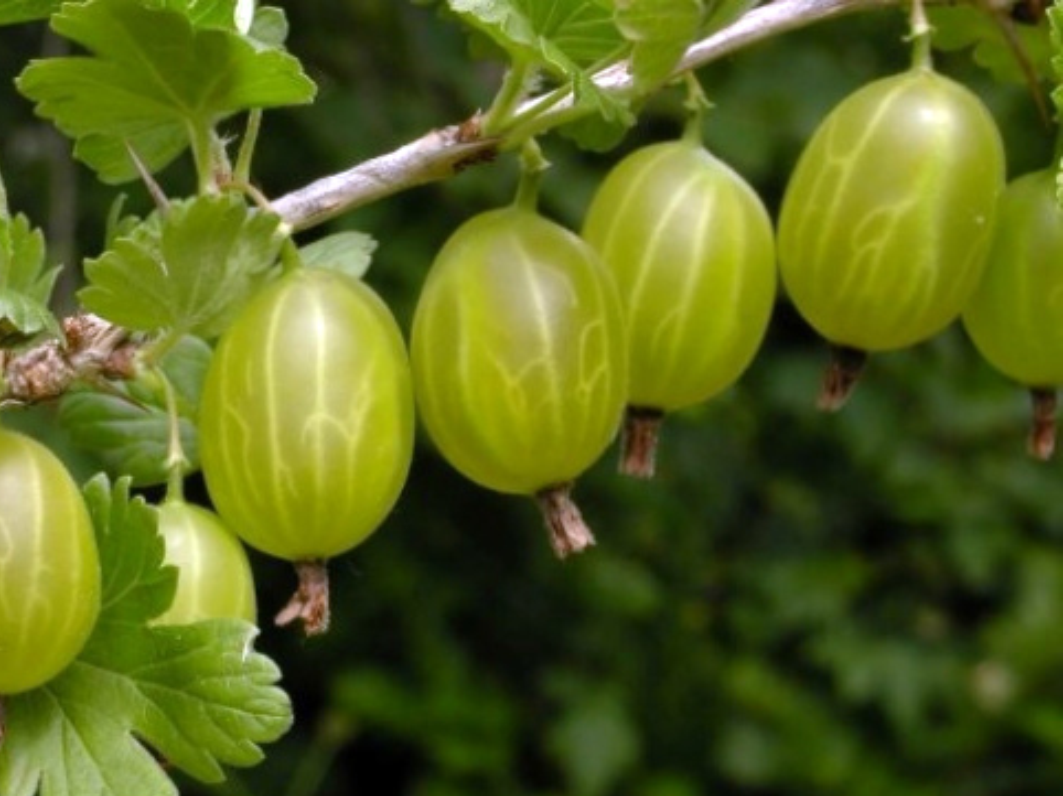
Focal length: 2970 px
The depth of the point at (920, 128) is 24.8 centimetres.
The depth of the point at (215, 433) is 23.8 centimetres.
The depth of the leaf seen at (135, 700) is 24.2 centimetres.
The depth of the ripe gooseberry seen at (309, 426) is 23.2 centimetres.
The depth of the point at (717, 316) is 25.0 centimetres.
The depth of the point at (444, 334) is 24.0 centimetres.
